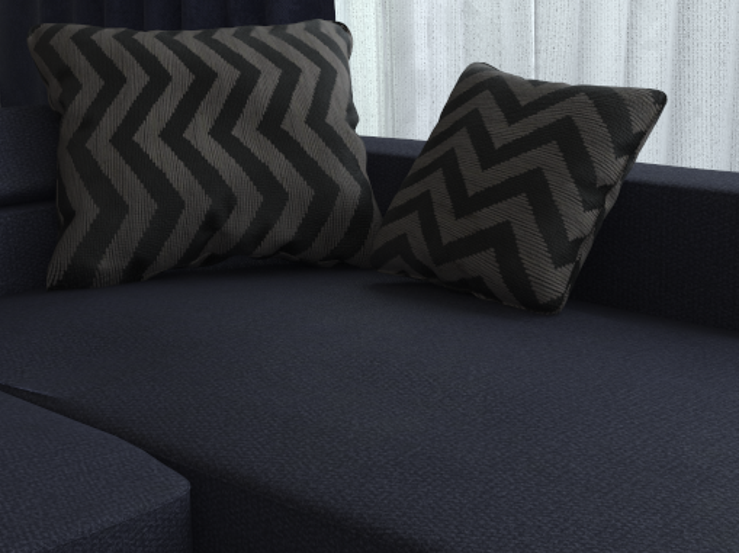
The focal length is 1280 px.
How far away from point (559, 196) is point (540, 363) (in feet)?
1.18

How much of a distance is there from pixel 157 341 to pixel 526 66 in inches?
54.3

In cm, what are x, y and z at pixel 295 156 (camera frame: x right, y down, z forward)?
(-13, -21, 218)

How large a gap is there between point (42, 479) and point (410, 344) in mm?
518

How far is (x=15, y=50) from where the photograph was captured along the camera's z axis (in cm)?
422

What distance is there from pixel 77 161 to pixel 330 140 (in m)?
0.42

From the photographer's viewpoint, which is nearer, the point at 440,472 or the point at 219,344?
the point at 440,472

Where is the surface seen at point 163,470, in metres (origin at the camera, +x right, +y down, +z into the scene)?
(-0.22, 0.21, 1.41)

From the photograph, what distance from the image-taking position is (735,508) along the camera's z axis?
1.20 metres

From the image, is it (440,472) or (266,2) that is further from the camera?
(266,2)

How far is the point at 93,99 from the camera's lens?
2.17 meters

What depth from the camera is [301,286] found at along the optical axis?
207 centimetres

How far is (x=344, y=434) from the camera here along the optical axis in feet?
4.64

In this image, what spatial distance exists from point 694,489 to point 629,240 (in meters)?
0.78

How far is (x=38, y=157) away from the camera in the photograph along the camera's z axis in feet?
7.30

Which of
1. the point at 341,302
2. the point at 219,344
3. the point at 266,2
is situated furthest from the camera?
the point at 266,2

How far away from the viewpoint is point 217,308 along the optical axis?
189 cm

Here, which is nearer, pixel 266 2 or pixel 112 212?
pixel 112 212

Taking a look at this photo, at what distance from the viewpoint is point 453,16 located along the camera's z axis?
301 centimetres

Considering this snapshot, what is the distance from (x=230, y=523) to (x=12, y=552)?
25 cm

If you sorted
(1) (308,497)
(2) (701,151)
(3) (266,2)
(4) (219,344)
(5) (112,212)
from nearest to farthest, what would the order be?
(1) (308,497) → (4) (219,344) → (5) (112,212) → (2) (701,151) → (3) (266,2)

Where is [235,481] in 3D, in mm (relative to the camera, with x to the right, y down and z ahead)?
(-140, 215, 1368)

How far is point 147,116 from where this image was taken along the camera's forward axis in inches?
85.1
